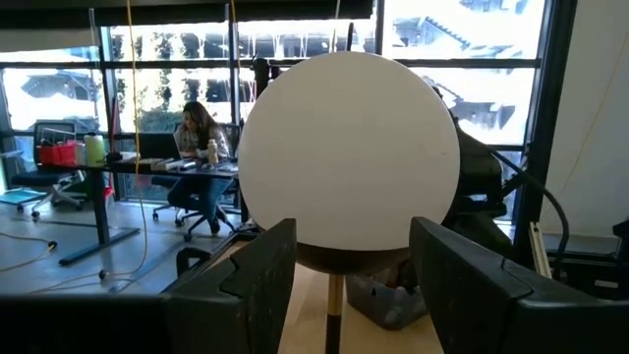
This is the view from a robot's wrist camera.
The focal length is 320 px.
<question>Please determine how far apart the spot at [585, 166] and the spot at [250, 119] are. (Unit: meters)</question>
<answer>I get 3.519 meters.</answer>
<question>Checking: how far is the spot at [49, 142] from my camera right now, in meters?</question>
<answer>Somewhere near 2.387 meters.</answer>
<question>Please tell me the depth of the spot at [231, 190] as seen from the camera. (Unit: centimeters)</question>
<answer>It's roughly 317.8 centimeters from the lens.</answer>
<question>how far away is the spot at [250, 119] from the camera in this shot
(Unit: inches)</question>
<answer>Roughly 10.6 inches from the viewpoint.</answer>
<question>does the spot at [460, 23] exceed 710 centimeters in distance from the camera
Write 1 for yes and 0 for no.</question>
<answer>0</answer>
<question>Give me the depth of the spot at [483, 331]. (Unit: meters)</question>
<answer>It's roughly 0.064 meters from the lens.</answer>
